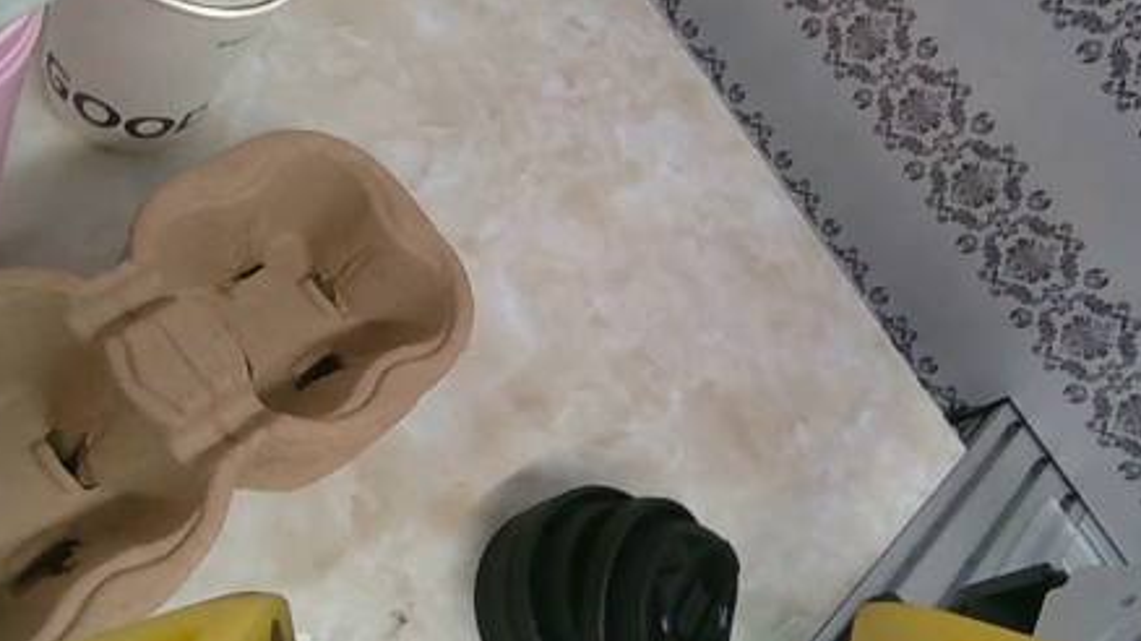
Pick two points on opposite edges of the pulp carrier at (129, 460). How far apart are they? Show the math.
True span ≈ 9.9 cm
Edges: (38, 269), (186, 579)
Span in pixels = √((186 − 38)² + (579 − 269)²) = 344 px
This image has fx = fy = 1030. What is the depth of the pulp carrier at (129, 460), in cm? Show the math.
Depth = focal length × true span ÷ span in pixels = 1030 × 9.9 ÷ 344 = 29.6 cm
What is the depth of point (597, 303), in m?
0.535
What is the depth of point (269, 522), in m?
0.389
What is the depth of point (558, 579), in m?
0.392
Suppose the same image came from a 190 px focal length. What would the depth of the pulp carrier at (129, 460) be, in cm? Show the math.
Depth = focal length × true span ÷ span in pixels = 190 × 9.9 ÷ 344 = 5.5 cm
